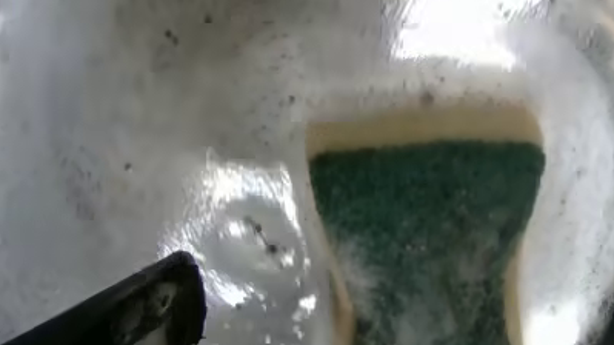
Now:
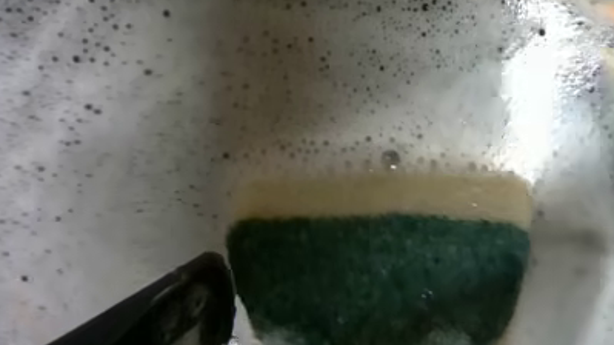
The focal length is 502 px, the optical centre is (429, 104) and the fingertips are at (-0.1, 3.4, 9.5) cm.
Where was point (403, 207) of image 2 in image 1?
[446, 135]
